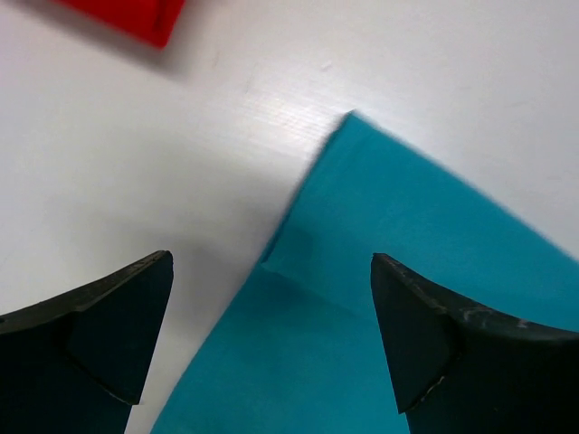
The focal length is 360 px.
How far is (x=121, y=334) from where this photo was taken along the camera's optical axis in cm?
10.5

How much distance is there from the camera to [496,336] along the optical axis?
0.204 feet

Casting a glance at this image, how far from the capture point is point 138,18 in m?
0.162

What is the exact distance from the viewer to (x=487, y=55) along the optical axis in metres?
0.220

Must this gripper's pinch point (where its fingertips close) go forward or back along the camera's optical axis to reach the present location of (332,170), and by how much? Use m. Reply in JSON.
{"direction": "forward", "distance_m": 0.082}

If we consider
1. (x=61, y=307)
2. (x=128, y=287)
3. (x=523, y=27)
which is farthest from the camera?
(x=523, y=27)

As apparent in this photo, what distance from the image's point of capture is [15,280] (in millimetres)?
246

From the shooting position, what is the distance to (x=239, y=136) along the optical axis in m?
0.229

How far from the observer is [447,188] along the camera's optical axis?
23.2cm

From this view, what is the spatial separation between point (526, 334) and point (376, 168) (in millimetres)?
177

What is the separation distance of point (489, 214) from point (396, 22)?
0.137m

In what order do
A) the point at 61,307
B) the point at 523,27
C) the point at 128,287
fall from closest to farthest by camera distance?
the point at 61,307 → the point at 128,287 → the point at 523,27

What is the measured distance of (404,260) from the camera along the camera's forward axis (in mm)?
240

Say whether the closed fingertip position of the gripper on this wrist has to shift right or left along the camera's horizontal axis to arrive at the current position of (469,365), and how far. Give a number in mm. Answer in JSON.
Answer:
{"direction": "right", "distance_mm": 42}

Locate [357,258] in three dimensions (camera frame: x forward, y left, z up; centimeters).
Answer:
(24.0, -5.1, -2.6)

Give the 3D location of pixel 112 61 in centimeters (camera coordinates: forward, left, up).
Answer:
(22.2, 10.7, 10.0)

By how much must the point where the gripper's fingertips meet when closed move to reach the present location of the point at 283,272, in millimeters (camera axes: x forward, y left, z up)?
(94, -6, -19)

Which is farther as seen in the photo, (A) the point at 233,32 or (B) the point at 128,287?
(A) the point at 233,32

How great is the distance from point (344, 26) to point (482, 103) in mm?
101

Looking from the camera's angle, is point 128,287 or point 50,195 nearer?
point 128,287

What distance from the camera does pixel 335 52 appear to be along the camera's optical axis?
22.1 cm

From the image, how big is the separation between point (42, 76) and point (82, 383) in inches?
8.60

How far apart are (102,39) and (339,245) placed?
0.658ft

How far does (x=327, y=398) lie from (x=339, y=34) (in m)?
0.248

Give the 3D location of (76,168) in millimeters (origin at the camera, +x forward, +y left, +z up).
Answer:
(233, 137, 34)

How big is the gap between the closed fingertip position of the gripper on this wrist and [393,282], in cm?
5.3

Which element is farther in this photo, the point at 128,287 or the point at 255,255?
the point at 255,255
